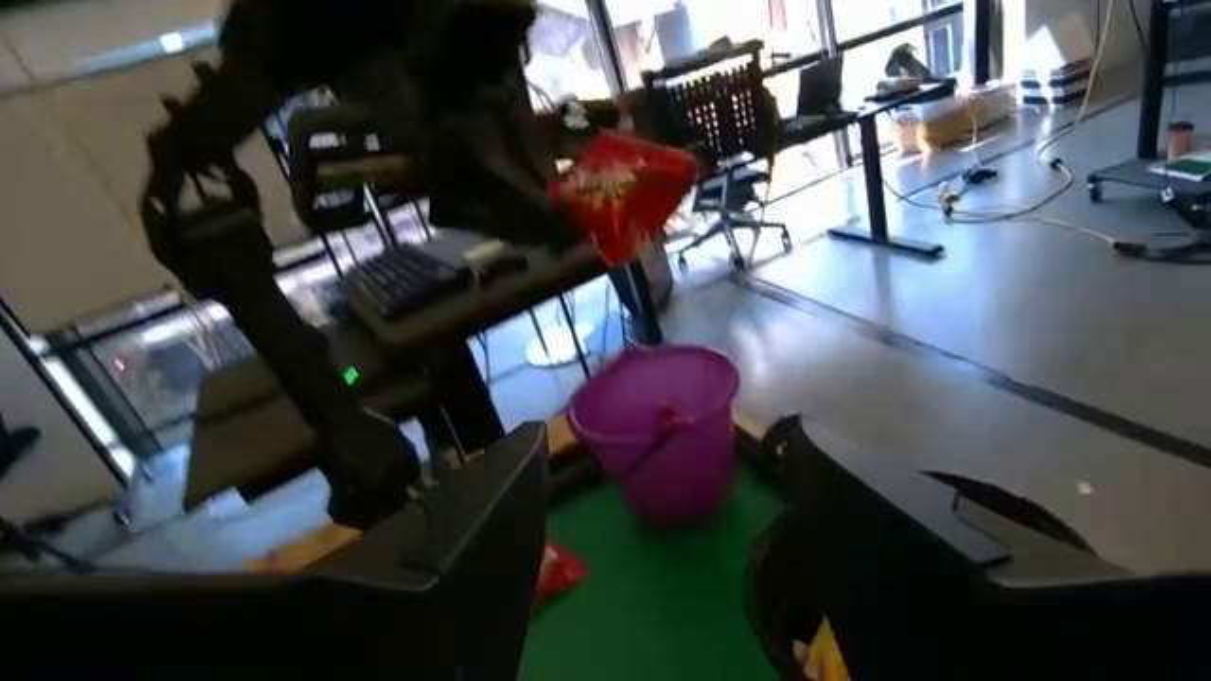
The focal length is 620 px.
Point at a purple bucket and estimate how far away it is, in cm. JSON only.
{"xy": [661, 430], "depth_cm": 50.9}
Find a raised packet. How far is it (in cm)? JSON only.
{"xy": [619, 188], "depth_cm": 25.8}
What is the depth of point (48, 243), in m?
2.471
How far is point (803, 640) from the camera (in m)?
0.399
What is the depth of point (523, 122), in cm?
30.7
